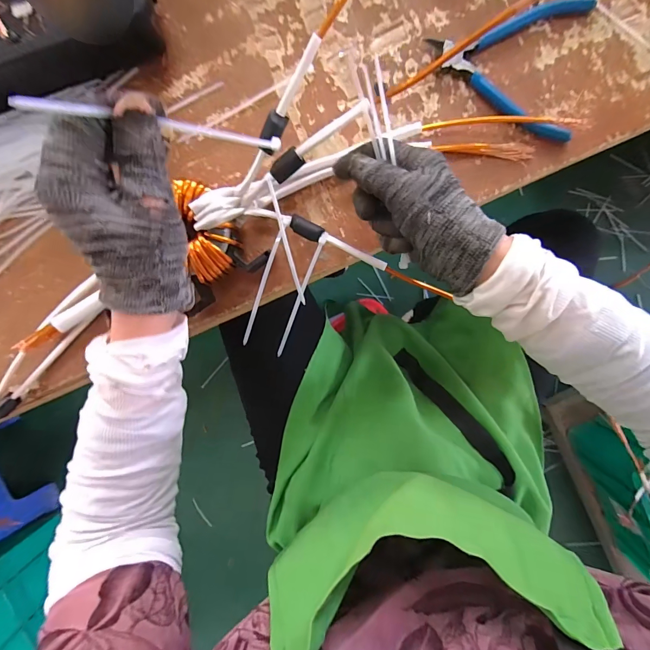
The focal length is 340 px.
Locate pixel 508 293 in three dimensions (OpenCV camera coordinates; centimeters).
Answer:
(12.4, -2.1, 22.5)

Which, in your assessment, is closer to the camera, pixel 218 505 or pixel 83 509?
pixel 83 509

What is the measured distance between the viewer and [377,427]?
40.0 centimetres

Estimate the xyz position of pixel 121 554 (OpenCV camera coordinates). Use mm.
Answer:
(-153, 174, 263)

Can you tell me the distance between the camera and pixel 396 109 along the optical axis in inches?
12.48

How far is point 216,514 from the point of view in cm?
115.1

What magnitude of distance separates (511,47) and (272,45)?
0.723 feet

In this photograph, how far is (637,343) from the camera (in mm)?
218

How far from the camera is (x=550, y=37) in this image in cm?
30.1

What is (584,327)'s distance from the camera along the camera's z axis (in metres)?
0.223

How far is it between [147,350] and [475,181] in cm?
31.4

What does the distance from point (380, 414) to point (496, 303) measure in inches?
8.83

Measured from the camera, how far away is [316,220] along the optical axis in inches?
13.06

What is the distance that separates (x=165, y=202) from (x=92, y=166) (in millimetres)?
37

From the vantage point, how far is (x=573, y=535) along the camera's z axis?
106.2cm

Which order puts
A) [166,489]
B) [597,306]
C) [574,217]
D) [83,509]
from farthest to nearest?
[574,217] > [166,489] > [83,509] > [597,306]

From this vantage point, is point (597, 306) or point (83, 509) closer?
point (597, 306)

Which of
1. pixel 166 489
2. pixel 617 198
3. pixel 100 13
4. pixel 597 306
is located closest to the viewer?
pixel 597 306

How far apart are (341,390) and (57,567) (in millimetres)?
307

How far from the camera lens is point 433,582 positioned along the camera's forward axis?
0.221 m

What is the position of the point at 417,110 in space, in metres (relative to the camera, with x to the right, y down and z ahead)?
(0.088, -0.201, 0.316)

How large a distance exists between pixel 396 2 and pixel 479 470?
1.606 ft

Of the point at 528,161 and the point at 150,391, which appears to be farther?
the point at 528,161
